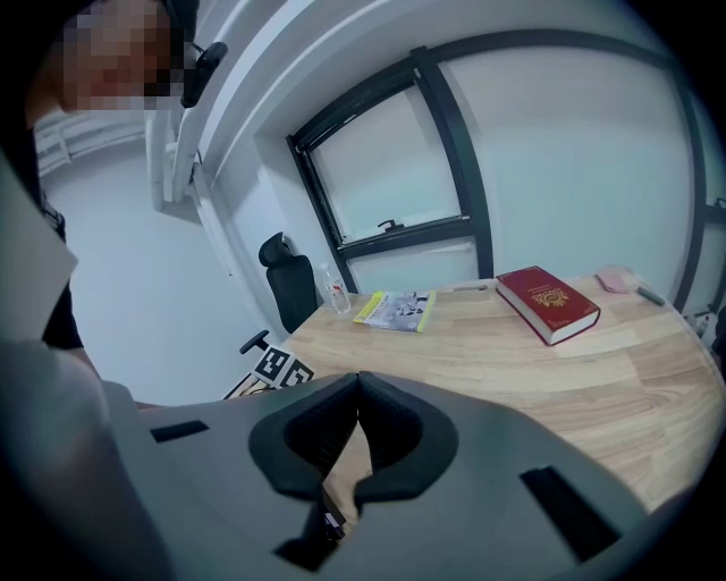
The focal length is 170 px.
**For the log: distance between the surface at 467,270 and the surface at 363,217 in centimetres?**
Approx. 70.7 cm

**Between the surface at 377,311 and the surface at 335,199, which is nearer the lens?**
The surface at 377,311

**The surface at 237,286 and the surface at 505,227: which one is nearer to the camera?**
The surface at 505,227

